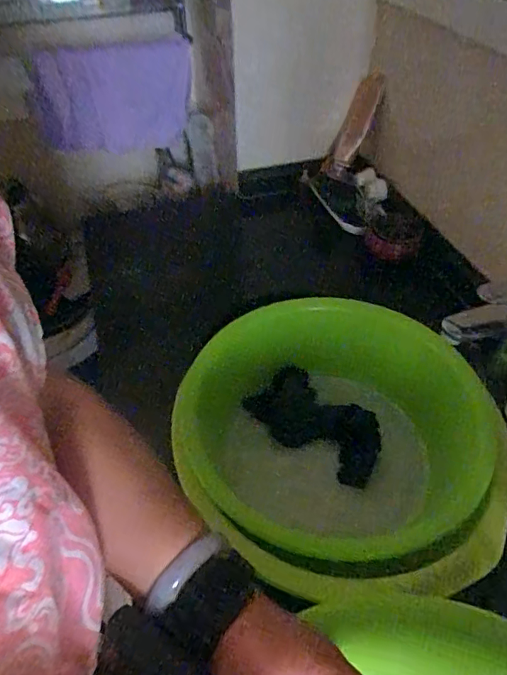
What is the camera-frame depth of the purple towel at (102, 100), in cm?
105.1
